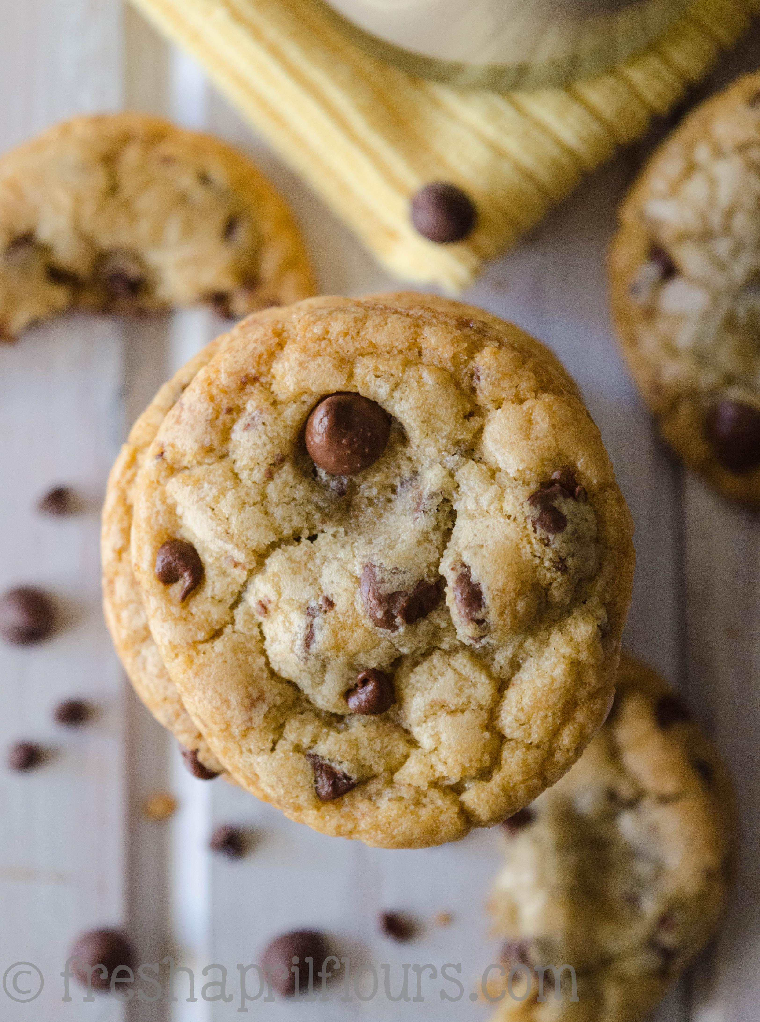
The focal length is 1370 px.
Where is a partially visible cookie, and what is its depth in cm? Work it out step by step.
Pixel: (386, 565)
Opposite edges: (316, 299), (451, 839)
Span in pixels = √((451 − 316)² + (839 − 299)²) = 557 px
Physical span ≈ 7.8 cm
Depth = focal length × physical span ÷ span in pixels = 1370 × 7.8 ÷ 557 = 19.2 cm
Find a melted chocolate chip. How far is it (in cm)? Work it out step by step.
Pixel: (347, 433)
Opposite edges: (310, 457), (383, 410)
Span in pixels = √((383 − 310)² + (457 − 410)²) = 87 px
Physical span ≈ 1.2 cm
Depth = focal length × physical span ÷ span in pixels = 1370 × 1.2 ÷ 87 = 18.9 cm
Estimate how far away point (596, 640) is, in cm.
19.1
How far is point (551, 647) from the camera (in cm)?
19.1
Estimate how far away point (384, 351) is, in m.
0.191
